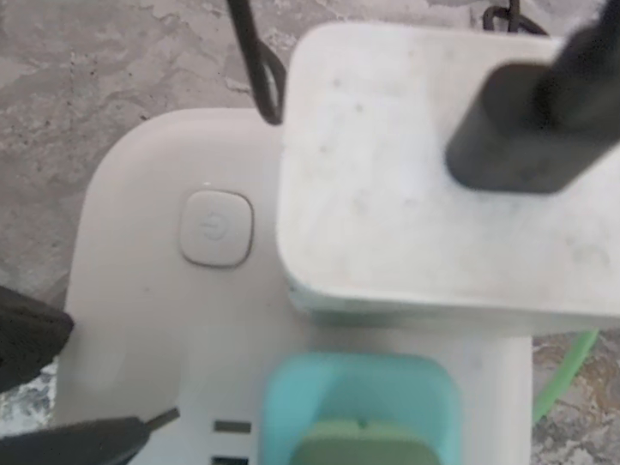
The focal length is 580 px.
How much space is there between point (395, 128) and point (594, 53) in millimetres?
23

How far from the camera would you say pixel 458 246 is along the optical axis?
0.205ft

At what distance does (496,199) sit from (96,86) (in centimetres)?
12.9

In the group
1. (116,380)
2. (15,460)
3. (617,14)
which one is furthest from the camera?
(116,380)

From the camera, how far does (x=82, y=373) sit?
121 millimetres

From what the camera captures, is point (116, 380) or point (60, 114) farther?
point (60, 114)

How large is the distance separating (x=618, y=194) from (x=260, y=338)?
7.6 cm

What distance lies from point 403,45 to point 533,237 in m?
0.026

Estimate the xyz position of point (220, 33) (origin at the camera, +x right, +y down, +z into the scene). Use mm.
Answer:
(-25, -52, 162)

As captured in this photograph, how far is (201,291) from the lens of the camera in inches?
4.81

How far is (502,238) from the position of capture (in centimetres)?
6.2

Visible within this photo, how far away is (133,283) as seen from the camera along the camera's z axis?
124 mm

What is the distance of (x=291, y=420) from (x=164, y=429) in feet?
0.189

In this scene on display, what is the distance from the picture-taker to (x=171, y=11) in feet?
0.535

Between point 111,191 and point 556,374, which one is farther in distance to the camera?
point 556,374

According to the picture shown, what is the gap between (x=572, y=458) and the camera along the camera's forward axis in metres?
0.145

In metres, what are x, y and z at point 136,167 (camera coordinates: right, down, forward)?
(-0.038, -0.013, 0.127)

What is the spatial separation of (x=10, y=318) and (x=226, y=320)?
0.129 ft

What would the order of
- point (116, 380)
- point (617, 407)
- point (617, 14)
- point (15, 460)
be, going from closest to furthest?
point (617, 14) < point (15, 460) < point (116, 380) < point (617, 407)

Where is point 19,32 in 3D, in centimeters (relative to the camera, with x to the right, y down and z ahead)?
(-8.0, -5.2, 16.2)

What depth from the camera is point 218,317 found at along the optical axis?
12.1cm

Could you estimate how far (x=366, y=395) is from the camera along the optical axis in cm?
7.0

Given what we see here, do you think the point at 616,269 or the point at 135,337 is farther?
the point at 135,337
